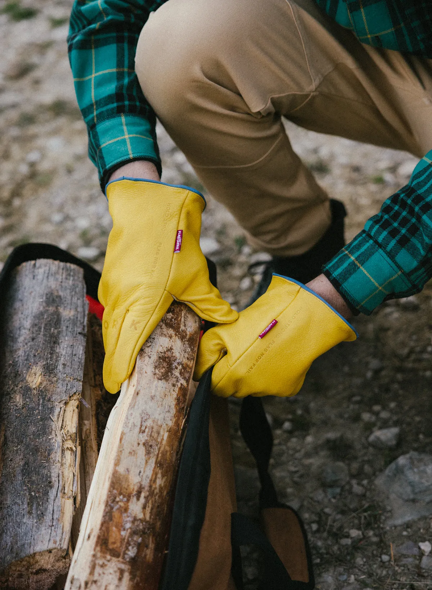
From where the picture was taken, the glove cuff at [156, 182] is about 82 cm away.
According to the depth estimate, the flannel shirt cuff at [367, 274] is 79 cm from the camera.
